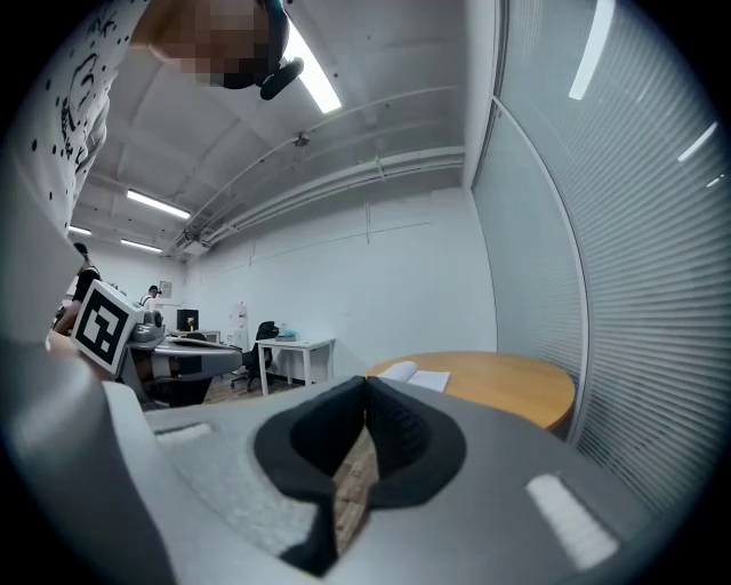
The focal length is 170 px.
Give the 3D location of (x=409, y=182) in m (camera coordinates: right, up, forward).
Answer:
(0.652, 1.653, 2.274)

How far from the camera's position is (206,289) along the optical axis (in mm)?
3911

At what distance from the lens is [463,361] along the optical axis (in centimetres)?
94.5

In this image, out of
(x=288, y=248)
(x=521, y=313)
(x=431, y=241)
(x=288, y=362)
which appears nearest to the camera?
(x=521, y=313)

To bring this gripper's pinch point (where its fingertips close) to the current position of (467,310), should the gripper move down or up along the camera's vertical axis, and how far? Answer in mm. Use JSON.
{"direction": "down", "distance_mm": 147}

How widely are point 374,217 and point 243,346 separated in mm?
3326

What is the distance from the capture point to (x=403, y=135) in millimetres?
1824

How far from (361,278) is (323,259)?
70.6 cm

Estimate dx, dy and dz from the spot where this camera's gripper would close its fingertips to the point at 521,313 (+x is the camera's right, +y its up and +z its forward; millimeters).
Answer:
(1140, -99, 891)

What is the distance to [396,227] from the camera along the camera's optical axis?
2.238 metres

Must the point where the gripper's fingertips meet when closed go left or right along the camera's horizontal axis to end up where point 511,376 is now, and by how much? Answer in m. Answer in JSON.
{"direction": "right", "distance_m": 0.674}

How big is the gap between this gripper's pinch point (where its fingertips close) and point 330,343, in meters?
2.340

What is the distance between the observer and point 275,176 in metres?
2.373

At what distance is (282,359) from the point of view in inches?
102.53

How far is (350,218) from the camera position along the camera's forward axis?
2.516 metres

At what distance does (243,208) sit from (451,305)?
4031 mm

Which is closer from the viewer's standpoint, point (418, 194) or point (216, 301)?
point (418, 194)

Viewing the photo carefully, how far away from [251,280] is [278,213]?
1.478m

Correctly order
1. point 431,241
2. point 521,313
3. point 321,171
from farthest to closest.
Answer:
point 321,171, point 431,241, point 521,313

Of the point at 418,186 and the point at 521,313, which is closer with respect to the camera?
the point at 521,313

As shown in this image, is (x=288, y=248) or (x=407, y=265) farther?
(x=288, y=248)

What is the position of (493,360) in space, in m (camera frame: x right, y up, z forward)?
(0.769, -0.407, 0.853)

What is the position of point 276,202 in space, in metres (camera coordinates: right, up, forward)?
(-1.428, 1.448, 2.405)

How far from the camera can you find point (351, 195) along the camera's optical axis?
2580 mm

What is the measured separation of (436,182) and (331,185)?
1.497m

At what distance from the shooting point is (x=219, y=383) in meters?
2.180

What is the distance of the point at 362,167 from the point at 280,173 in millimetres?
1499
